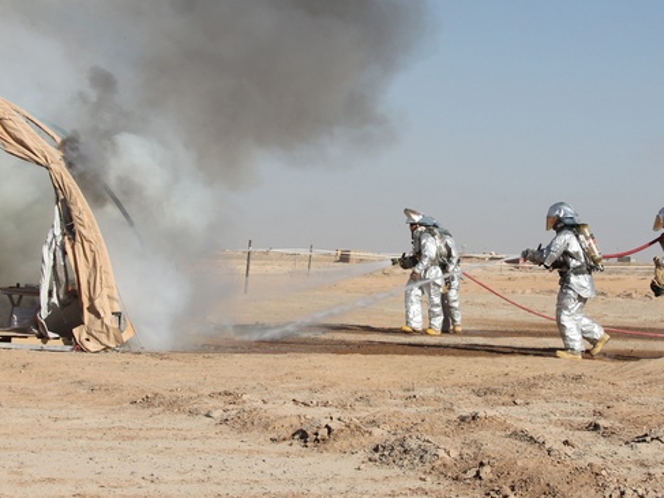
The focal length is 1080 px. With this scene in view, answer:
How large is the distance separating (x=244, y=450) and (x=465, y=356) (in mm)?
6107

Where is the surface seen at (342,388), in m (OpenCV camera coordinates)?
(0.10, 1.27, 9.85)

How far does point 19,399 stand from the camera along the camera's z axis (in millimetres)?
9029

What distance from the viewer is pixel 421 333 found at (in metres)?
16.2

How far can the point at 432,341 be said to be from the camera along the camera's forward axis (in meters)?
14.8

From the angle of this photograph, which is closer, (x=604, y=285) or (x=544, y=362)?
(x=544, y=362)

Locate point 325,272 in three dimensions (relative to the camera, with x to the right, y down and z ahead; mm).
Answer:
(-155, 581, 26866)

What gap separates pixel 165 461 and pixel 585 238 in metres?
7.39

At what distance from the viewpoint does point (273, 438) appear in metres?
7.44

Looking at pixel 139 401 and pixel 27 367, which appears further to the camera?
pixel 27 367

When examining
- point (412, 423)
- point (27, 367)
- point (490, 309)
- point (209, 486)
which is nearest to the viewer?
point (209, 486)

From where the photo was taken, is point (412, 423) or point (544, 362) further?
point (544, 362)

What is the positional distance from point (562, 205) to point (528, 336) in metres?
3.73

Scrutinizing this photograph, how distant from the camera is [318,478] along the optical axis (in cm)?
626

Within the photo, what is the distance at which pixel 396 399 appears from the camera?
30.1 feet

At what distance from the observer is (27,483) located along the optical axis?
6002 mm

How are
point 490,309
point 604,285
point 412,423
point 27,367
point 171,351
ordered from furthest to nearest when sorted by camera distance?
1. point 604,285
2. point 490,309
3. point 171,351
4. point 27,367
5. point 412,423

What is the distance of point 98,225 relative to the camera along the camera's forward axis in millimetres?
13388

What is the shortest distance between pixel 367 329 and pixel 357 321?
1.89 m

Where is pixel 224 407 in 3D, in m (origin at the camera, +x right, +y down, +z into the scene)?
(-0.84, 1.25, 8.60)

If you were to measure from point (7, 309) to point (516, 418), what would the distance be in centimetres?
855

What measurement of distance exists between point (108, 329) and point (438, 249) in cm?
538

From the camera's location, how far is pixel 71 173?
1329cm
